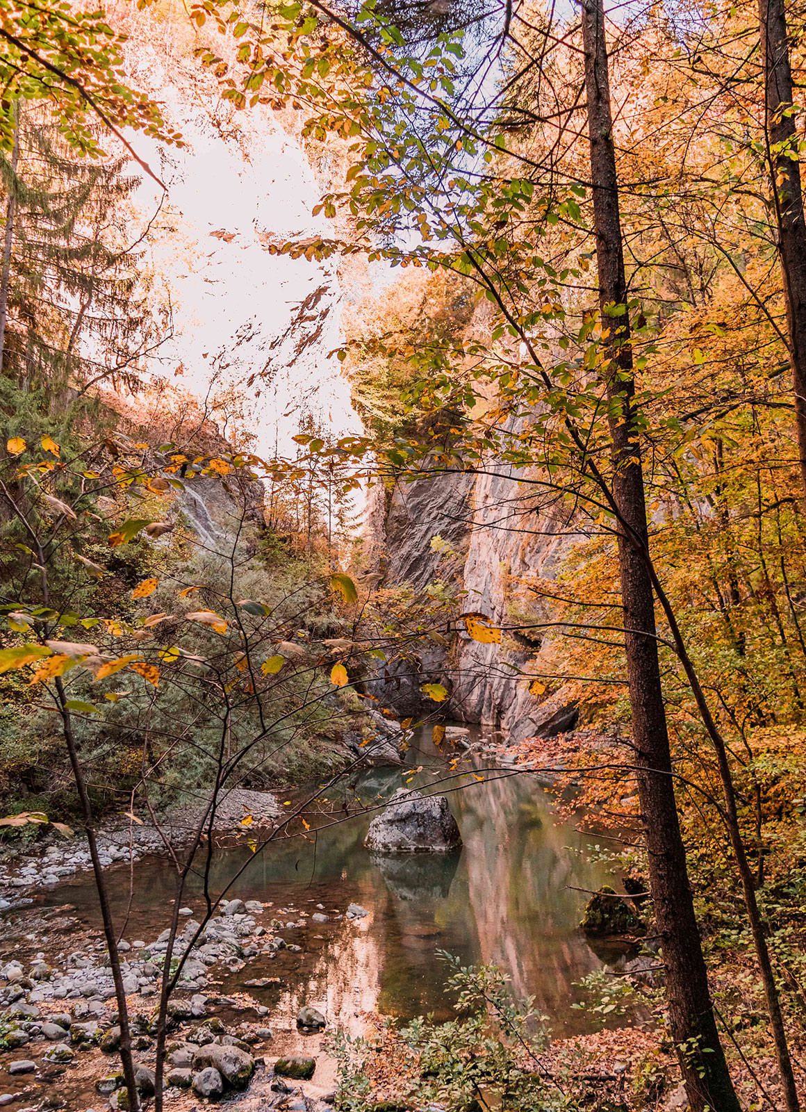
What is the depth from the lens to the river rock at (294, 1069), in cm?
489.8
